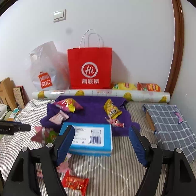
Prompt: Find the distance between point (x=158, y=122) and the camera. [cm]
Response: Roughly 30.1cm from the viewpoint.

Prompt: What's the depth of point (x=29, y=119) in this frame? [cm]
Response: Looks like 36.1cm.

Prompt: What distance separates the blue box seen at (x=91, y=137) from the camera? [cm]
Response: Its depth is about 24.0cm.

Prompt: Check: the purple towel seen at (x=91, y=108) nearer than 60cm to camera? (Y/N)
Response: Y.

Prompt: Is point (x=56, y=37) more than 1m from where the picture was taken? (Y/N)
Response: N.

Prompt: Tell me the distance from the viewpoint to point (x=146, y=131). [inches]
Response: Point (x=146, y=131) sits about 12.5in away.

